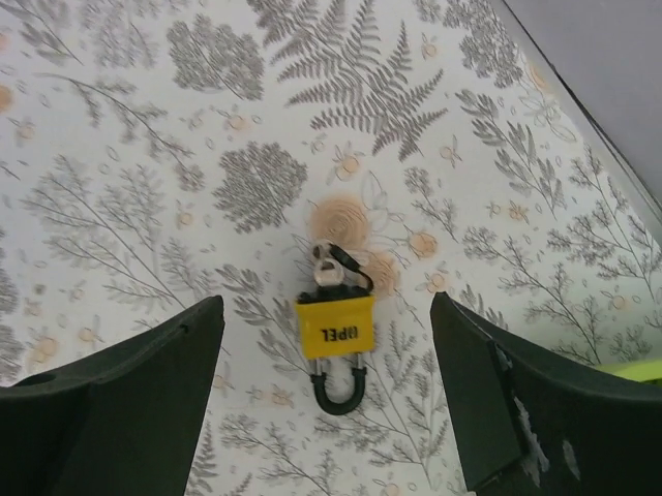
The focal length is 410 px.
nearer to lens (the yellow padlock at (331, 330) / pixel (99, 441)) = pixel (99, 441)
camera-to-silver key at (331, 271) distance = 25.1cm
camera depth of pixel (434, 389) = 26.9cm
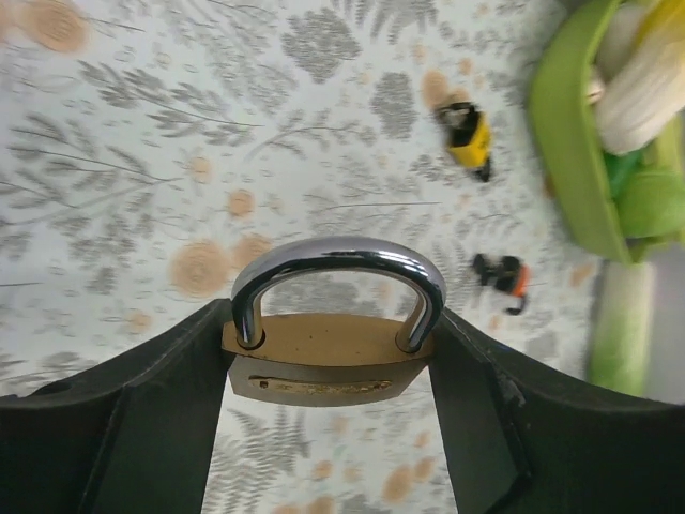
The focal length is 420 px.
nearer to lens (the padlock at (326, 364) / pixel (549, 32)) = the padlock at (326, 364)
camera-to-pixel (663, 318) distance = 69.6cm
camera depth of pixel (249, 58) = 29.4cm
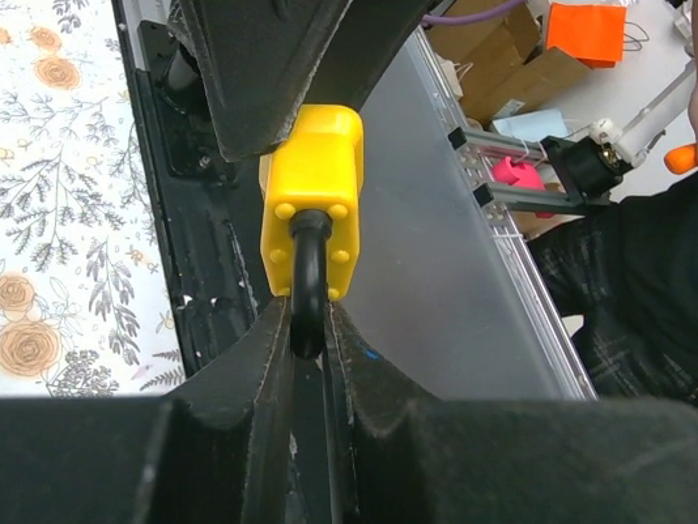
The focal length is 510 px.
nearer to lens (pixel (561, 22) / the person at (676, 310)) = the person at (676, 310)
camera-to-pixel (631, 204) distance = 97.2cm
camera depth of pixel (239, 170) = 52.7cm
